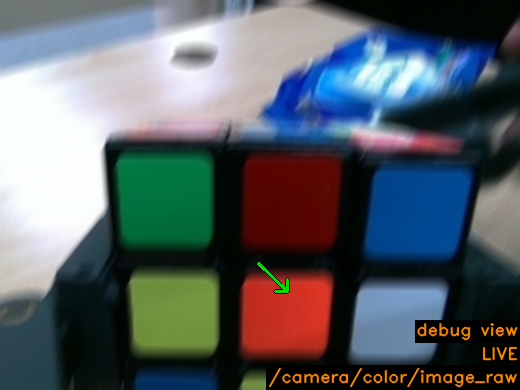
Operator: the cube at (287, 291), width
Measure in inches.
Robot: 0.6 in
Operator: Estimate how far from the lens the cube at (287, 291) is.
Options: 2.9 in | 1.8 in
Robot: 2.9 in
